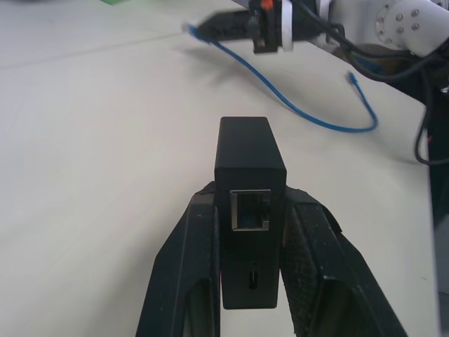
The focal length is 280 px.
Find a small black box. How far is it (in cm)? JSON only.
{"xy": [250, 168], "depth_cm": 7.3}
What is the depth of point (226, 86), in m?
0.342
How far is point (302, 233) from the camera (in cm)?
6.7
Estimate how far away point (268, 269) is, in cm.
8.5
